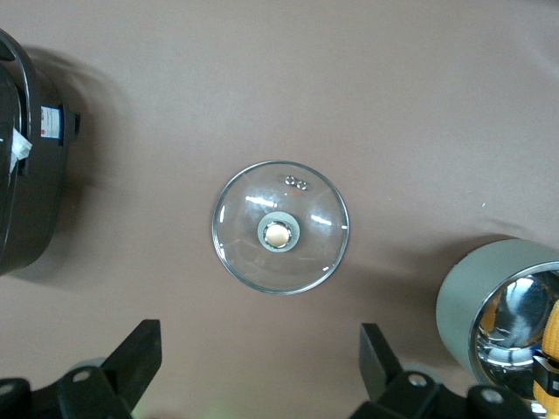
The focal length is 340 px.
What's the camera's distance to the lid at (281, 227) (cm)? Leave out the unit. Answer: 54.7
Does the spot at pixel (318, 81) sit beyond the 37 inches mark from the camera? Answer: no
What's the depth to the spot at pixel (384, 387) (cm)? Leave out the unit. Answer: 11.4
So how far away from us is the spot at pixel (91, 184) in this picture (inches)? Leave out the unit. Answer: 23.9
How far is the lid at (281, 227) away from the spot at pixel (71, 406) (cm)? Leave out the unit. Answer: 46.2
